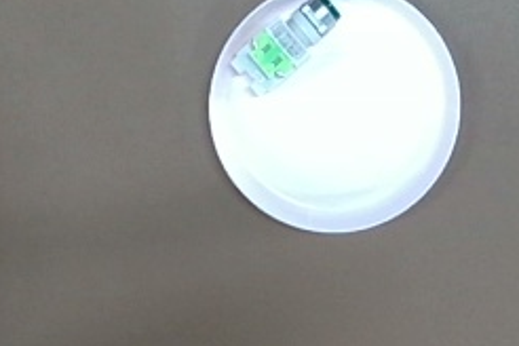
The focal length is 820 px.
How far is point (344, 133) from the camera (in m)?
0.613
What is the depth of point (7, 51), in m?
0.616
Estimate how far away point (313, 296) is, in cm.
64.1
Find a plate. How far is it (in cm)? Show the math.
Position in the image: (347, 146)
Edges: (209, 105), (458, 105)
Size in the image = 458 − 209 = 249 px
Actual size ≈ 18.3 cm
Distance from the camera = focal length × actual size ÷ size in the image = 820 × 18.3 ÷ 249 = 60.3 cm
